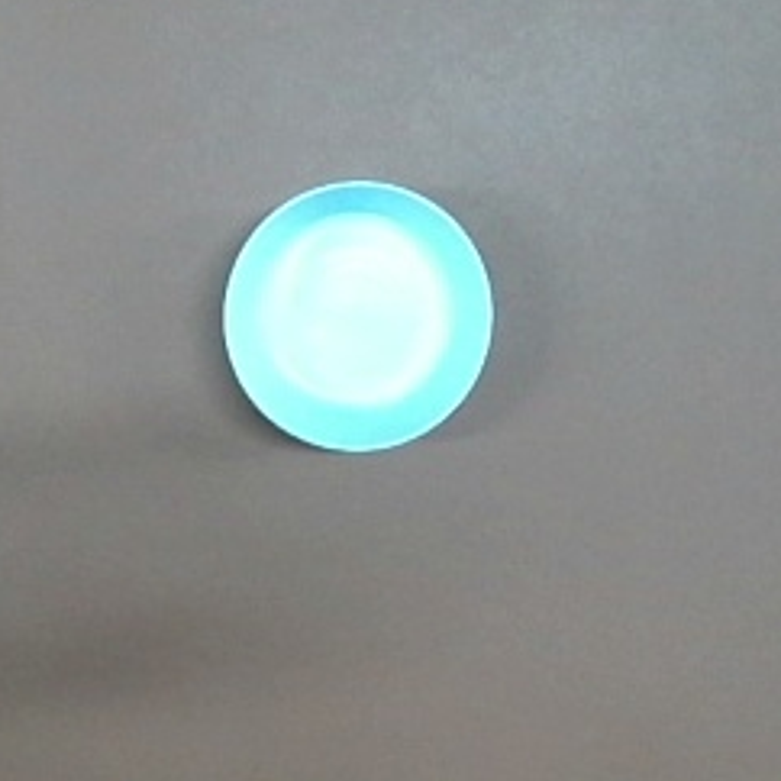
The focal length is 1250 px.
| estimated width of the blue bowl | 0.12 meters |
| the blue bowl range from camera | 0.60 meters |
